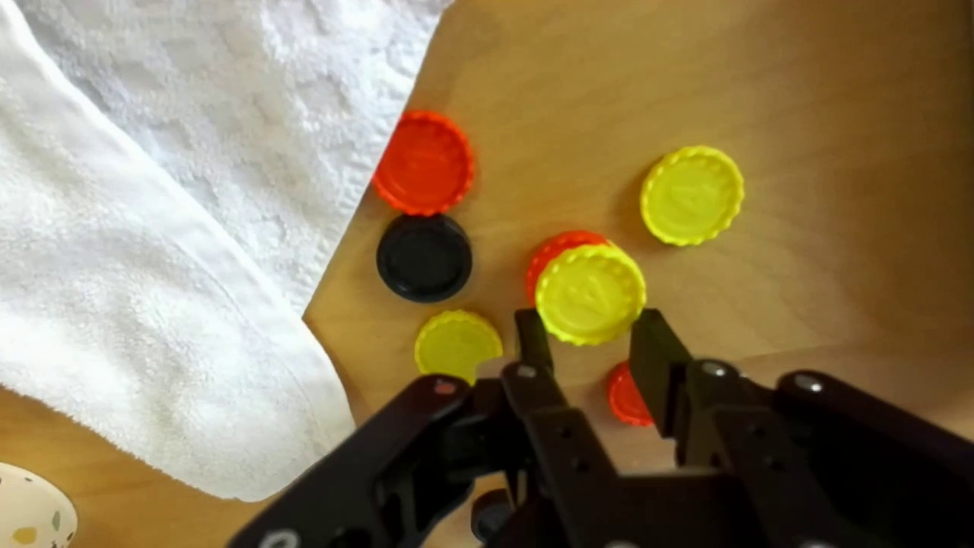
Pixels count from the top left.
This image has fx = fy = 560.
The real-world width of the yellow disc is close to 32 mm.
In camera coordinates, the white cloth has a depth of 168 mm.
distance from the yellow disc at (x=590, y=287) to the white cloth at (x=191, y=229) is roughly 120 mm
